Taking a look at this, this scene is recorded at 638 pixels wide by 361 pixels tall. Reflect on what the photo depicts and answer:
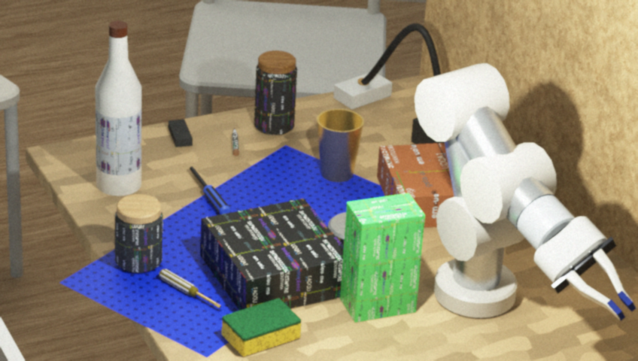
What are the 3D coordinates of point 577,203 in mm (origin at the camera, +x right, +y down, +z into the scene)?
(436, 39, 3133)

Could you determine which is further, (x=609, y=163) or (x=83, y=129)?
(x=83, y=129)

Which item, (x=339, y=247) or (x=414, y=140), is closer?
(x=339, y=247)

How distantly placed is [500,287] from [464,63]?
640mm

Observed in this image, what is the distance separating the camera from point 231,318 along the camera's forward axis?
2.777m

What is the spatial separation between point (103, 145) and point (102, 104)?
78mm

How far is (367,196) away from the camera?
3163 mm

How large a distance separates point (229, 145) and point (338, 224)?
0.357 meters

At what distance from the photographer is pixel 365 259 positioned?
278.8 cm

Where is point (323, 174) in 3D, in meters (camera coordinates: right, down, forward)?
(0.008, -0.010, 3.204)

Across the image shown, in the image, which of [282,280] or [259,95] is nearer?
[282,280]

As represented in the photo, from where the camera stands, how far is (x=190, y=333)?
9.180ft

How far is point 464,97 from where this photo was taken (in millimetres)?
2762

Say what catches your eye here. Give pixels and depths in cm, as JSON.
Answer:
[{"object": "pen", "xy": [235, 143], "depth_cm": 327.5}, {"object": "screwdriver", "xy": [183, 286], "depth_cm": 288.1}]

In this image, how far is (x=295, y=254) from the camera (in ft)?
9.407

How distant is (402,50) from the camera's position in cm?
513.5

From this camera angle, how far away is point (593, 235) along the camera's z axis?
266.9cm

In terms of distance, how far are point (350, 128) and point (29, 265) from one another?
46.98 inches
